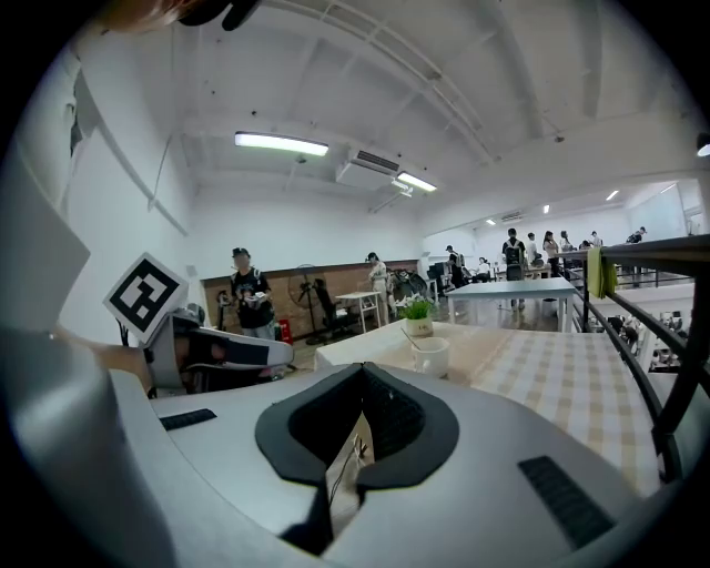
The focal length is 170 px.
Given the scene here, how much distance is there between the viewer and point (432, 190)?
3.062 metres

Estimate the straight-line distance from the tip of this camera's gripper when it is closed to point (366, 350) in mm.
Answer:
558

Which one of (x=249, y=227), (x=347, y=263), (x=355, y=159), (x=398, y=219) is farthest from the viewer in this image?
(x=398, y=219)

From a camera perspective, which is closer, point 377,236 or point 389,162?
point 389,162

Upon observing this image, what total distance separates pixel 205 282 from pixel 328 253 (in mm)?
2228

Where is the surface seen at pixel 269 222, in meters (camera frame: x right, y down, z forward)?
(-1.608, -1.049, 2.604)

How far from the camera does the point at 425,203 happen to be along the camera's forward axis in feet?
13.635

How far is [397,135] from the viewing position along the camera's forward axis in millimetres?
2125

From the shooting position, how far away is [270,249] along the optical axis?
8.636ft

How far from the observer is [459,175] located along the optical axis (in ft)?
10.464

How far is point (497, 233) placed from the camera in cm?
368.8

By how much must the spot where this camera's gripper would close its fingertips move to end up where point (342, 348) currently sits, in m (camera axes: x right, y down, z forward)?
(-0.072, 0.223, 0.555)

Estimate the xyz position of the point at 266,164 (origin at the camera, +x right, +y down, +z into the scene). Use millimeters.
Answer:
(-1530, -1910, 2161)

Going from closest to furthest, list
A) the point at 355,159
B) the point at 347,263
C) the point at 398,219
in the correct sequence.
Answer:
1. the point at 355,159
2. the point at 347,263
3. the point at 398,219

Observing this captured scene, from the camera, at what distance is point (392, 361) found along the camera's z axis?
503mm

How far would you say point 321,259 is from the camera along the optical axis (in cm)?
312.2

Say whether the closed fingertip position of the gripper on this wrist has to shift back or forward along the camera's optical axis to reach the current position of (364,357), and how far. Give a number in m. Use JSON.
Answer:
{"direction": "forward", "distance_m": 0.450}

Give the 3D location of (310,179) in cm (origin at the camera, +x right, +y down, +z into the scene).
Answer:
(-92.3, -186.6, 266.2)

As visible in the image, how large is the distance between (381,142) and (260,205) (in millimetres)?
2305

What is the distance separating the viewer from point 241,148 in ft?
5.545

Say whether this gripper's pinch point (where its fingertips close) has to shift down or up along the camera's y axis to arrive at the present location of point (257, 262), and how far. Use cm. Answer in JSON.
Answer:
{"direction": "up", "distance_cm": 39.1}

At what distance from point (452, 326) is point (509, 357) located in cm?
35.1

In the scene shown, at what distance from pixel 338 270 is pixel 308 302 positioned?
2.946 feet

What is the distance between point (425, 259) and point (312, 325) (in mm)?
3391

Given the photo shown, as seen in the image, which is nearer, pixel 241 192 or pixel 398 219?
pixel 241 192

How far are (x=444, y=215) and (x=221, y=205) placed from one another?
4.805 metres

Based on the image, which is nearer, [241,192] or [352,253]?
[241,192]
